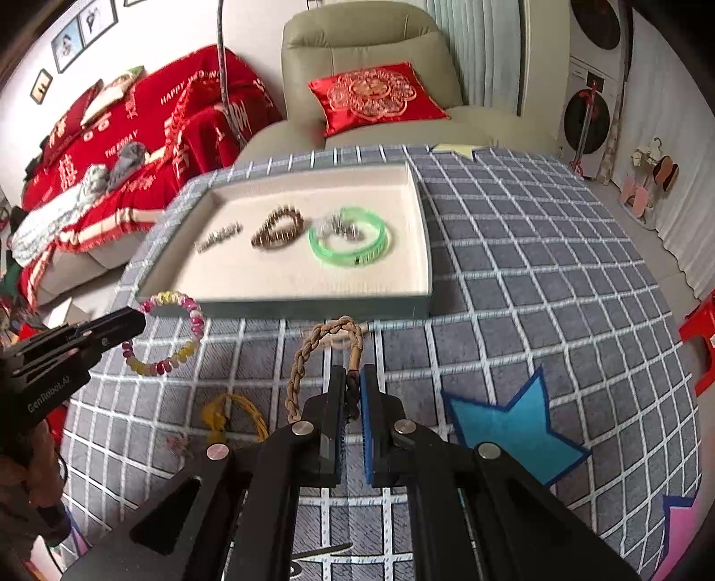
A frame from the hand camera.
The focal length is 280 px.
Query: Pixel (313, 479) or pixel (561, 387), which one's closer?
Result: Pixel (313, 479).
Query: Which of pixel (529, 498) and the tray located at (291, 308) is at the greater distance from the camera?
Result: The tray located at (291, 308).
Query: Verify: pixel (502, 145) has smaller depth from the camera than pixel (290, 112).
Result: Yes.
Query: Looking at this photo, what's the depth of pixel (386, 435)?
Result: 7.2 cm.
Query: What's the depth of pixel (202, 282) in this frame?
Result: 26.6 cm.
